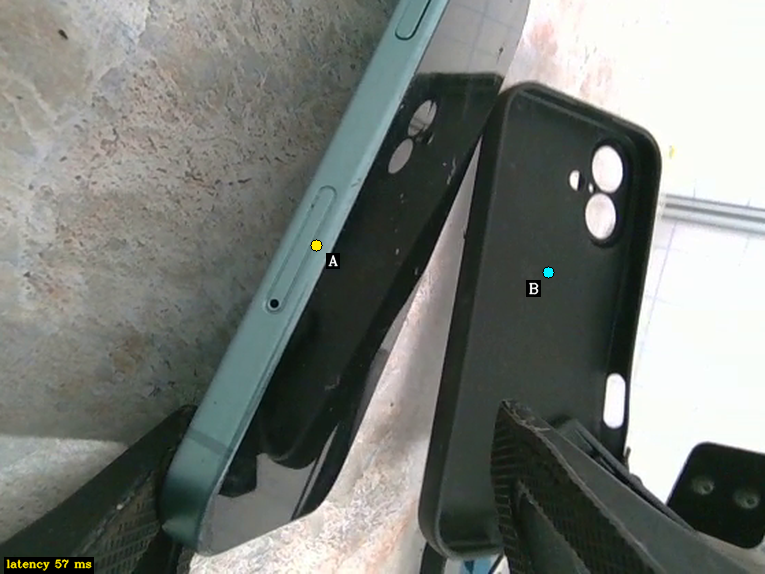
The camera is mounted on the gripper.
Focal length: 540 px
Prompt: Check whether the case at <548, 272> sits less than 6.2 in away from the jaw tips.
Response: yes

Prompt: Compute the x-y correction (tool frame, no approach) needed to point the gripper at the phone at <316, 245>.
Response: left: 0.2 in, then up: 1.4 in

